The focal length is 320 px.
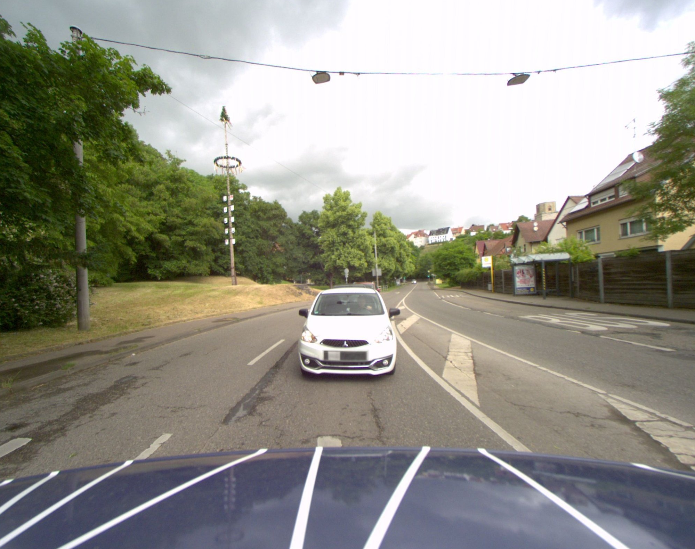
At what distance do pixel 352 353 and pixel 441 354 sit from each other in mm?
3402

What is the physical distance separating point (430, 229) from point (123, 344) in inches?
1367

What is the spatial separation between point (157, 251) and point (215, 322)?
1135 inches

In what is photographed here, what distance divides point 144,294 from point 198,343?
1421 centimetres

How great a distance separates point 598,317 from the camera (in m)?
12.8

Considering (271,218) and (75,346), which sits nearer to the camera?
(75,346)

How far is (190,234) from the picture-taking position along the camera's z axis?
3639 cm

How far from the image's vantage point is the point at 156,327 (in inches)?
453

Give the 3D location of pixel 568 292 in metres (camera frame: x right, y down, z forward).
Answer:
(13.19, 1.11, 20.49)

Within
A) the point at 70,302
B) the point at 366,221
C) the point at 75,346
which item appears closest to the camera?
the point at 75,346

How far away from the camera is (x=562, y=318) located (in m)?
13.0

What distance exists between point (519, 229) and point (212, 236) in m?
48.6

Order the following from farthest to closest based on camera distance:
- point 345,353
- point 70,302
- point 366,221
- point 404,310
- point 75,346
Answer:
point 366,221 > point 404,310 > point 70,302 > point 75,346 > point 345,353

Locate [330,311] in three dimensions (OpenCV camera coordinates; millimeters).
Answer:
(-473, 923, 7790)

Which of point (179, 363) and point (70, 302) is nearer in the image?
point (179, 363)

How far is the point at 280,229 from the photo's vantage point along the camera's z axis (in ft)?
219

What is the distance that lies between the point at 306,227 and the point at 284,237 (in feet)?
16.0

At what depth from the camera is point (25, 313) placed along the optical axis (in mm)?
8840

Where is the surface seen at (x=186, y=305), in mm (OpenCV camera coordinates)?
(-9243, 1756, 17207)

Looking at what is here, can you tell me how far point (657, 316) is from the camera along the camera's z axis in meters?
11.5

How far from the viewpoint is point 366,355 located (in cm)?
473

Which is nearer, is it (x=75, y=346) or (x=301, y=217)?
(x=75, y=346)

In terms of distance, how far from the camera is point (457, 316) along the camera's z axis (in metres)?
15.3
